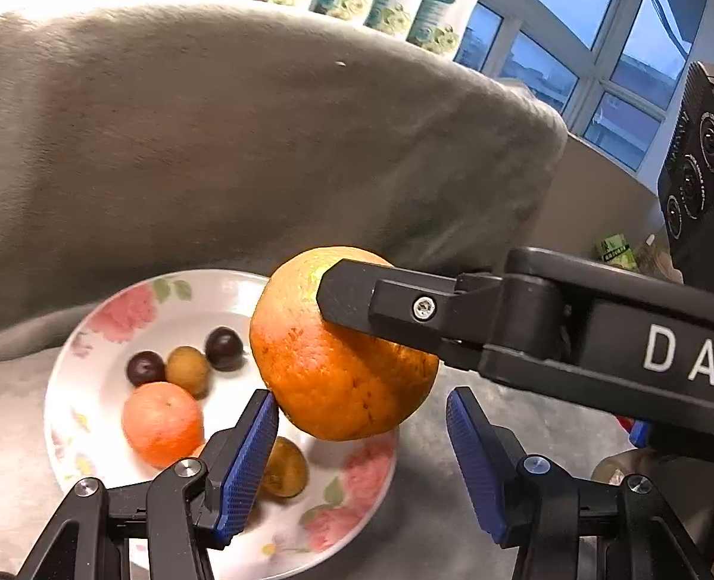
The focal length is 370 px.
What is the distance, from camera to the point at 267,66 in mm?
152

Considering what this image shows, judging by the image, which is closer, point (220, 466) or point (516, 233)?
point (220, 466)

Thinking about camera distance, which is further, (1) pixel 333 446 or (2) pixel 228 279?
(2) pixel 228 279

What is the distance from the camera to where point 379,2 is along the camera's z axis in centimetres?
31.4

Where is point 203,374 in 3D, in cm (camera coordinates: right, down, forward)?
(-8.0, 4.3, 17.6)

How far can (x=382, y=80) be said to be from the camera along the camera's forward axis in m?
0.188

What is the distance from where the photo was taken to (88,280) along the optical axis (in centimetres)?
17.4

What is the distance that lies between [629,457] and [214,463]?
12.0 cm

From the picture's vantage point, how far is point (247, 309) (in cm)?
22.1

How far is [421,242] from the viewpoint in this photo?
303 mm

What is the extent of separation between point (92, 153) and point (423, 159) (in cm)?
20.7

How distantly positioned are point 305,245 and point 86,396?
16.8cm

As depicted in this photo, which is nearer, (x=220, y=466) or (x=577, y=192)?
(x=220, y=466)

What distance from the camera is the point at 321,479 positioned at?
15.7cm

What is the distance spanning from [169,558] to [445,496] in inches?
6.76

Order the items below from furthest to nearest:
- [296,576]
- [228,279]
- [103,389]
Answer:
[228,279] > [103,389] > [296,576]

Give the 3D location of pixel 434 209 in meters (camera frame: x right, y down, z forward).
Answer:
(0.062, -0.064, 0.284)

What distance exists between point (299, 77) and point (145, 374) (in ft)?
0.565

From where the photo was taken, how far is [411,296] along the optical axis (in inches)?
3.24

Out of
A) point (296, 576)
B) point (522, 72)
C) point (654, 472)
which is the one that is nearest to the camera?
point (654, 472)

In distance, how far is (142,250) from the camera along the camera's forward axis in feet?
0.607

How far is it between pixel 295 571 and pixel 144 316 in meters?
0.158

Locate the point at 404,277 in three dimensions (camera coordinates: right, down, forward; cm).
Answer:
(1.1, -0.3, 8.9)
